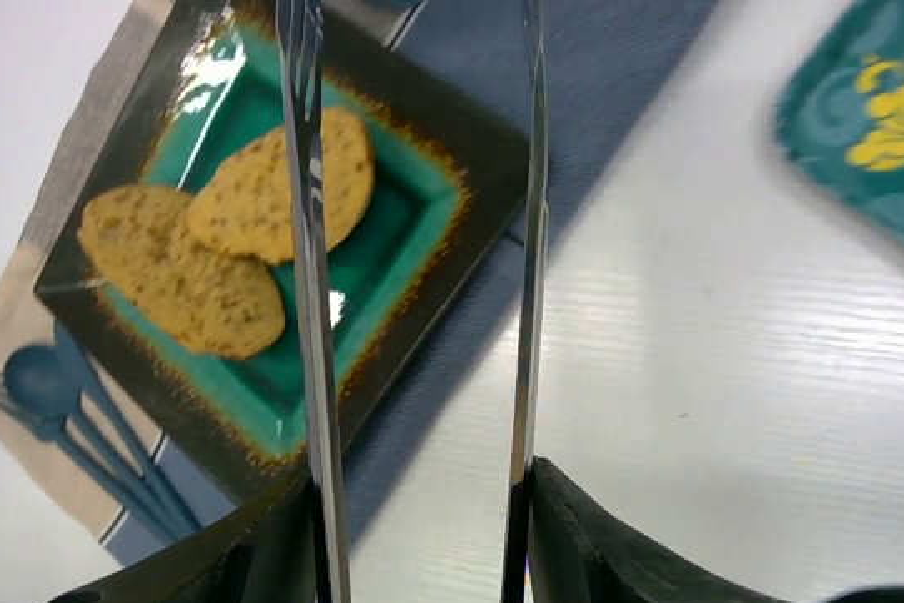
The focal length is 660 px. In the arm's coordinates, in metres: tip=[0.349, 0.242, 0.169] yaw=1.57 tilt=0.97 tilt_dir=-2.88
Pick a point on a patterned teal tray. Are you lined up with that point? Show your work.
Patterned teal tray: pixel (894, 137)
Going straight down, the gripper lands at: (555, 451)
Gap right in the image ~ 0.125 m
Gap up in the image ~ 0.111 m
Image right, in the arm's axes = (cos(yaw), sin(yaw)) = (cos(1.57), sin(1.57)) = (0.001, 1.000)
Image up, in the arm's axes = (-sin(yaw), cos(yaw)) = (-1.000, 0.001)
Move = gap right * image right + gap up * image up = 0.125 * (0.001, 1.000) + 0.111 * (-1.000, 0.001) = (-0.111, 0.125) m
Target = tip + move = (0.349, 0.242) + (-0.111, 0.125) = (0.238, 0.367) m
Distance to move = sqrt((-0.111)**2 + 0.125**2) = 0.167 m
Lined up (within 0.02 m)? 0.167 >= 0.02, so no
